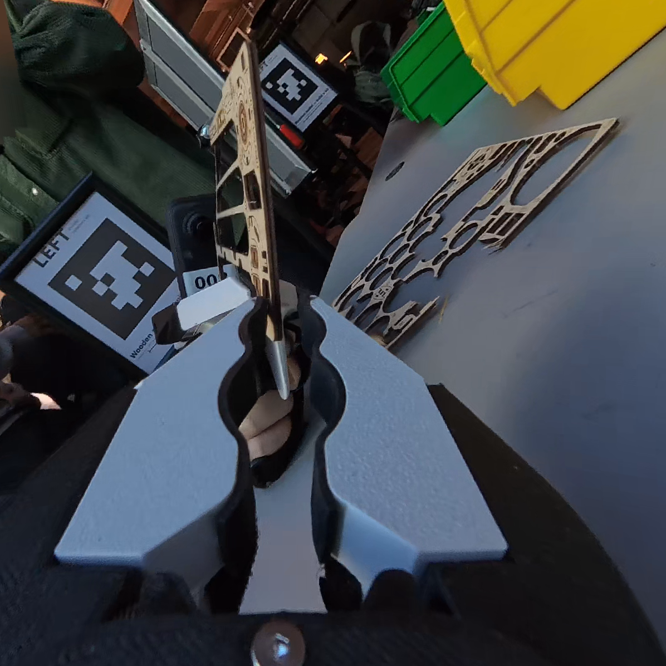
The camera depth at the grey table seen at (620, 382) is 14.8 cm.
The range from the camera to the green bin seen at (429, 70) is 57.1 cm.
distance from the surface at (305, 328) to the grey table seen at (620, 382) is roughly 10.0 cm
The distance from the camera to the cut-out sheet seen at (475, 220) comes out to 30.0 cm.
